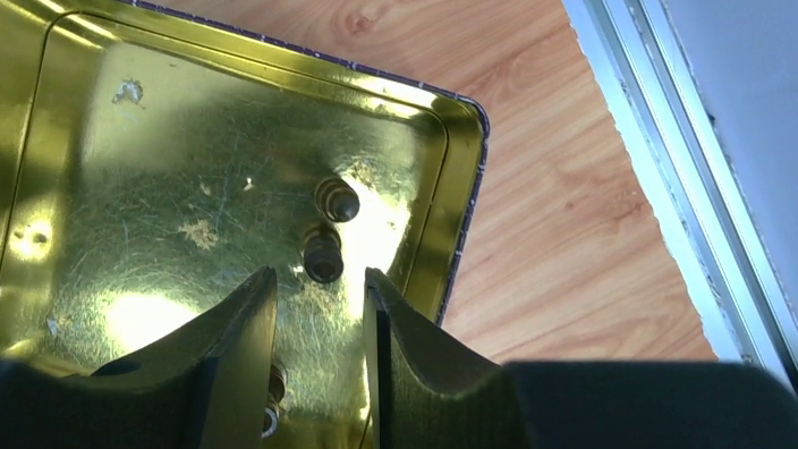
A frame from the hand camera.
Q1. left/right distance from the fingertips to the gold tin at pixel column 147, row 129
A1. 7.3cm left

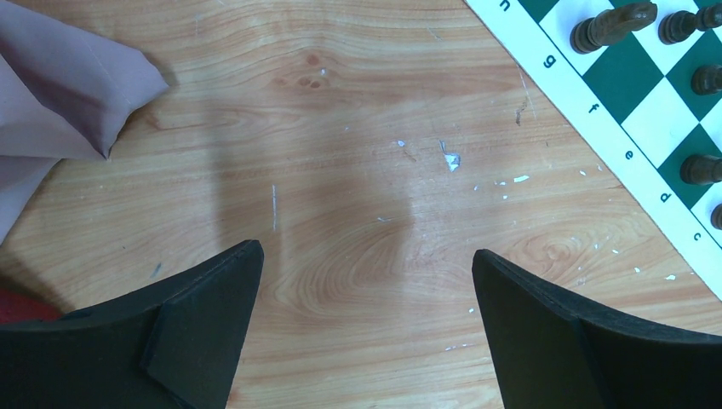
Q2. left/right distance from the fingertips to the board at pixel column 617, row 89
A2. 13.8cm right

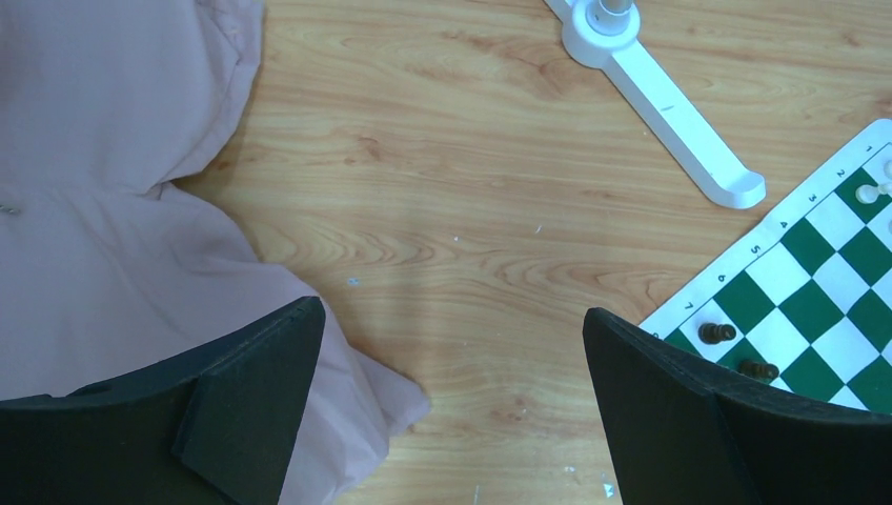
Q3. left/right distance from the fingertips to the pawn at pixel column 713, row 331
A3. 18.9cm right

